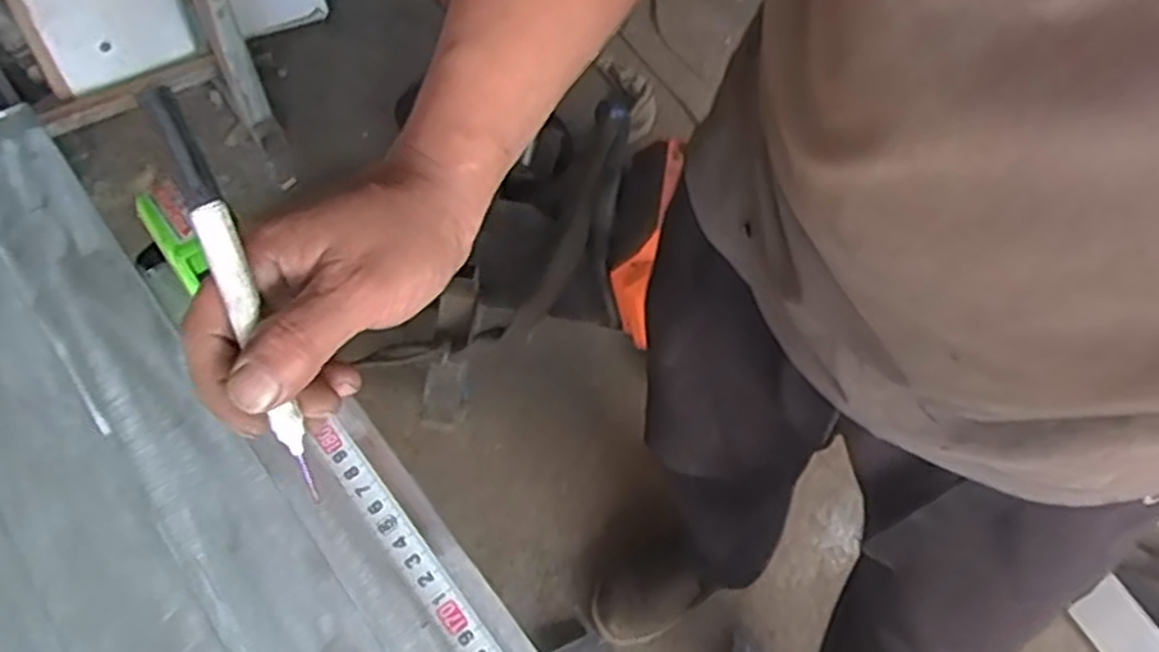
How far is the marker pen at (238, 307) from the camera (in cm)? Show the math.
Edges: (155, 87), (316, 493)
Physical span across the view: about 16.5 cm
Span in pixels = sqrt((316 - 155)^2 + (493 - 87)^2) = 437 px
Focal length: about 840 px
Distance = focal length * physical span / span in pixels = 840 * 16.5 / 437 = 31.7 cm
